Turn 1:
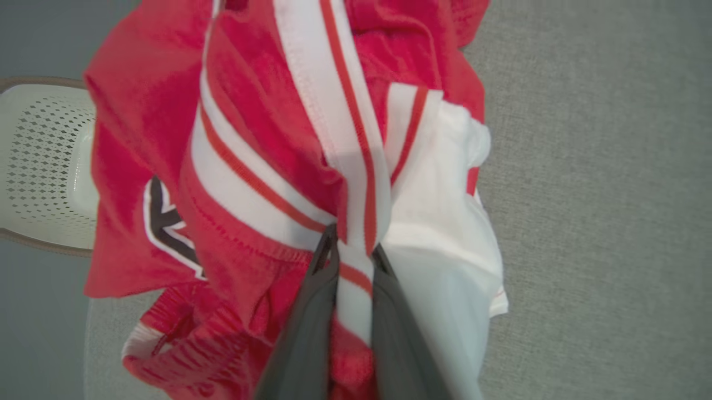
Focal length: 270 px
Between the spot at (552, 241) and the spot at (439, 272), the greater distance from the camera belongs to the spot at (552, 241).
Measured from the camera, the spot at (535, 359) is 138 mm away.
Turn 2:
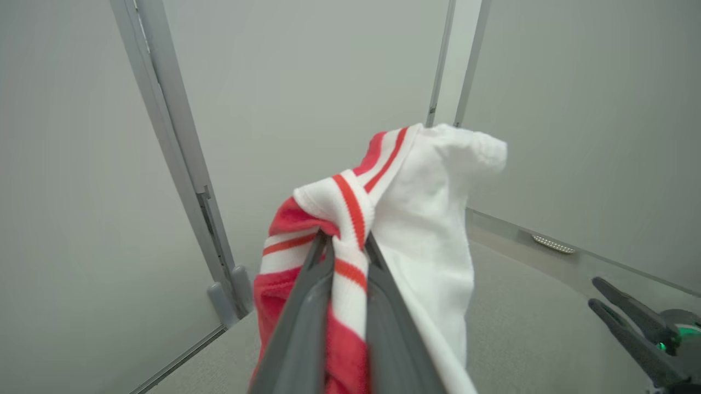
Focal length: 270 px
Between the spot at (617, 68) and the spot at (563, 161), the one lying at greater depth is the spot at (563, 161).
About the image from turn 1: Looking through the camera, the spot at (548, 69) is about 140 mm away.
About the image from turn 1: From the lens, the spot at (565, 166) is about 138 mm away.
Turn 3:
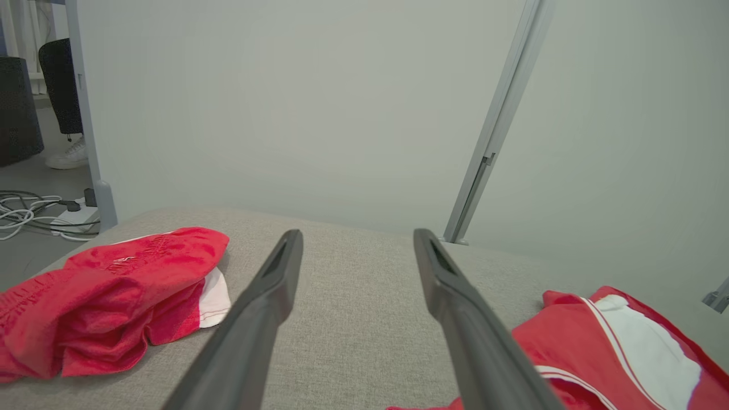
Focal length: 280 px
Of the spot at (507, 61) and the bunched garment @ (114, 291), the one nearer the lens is the bunched garment @ (114, 291).
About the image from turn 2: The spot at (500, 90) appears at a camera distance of 742 mm.
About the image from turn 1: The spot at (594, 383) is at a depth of 139 mm.
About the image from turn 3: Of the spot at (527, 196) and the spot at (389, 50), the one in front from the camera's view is the spot at (389, 50).
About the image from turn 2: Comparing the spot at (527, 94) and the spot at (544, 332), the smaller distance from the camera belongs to the spot at (544, 332).
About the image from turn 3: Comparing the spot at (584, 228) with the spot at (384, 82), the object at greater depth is the spot at (584, 228).
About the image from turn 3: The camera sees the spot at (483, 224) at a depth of 799 mm.
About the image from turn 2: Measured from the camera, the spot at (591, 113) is 636 mm away.
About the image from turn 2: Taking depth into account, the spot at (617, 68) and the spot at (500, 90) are 253 mm apart.
